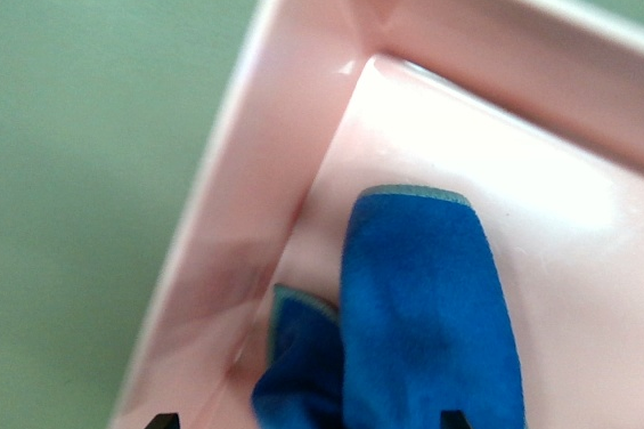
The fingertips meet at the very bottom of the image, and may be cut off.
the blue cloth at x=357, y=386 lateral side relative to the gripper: right
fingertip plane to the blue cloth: 3cm
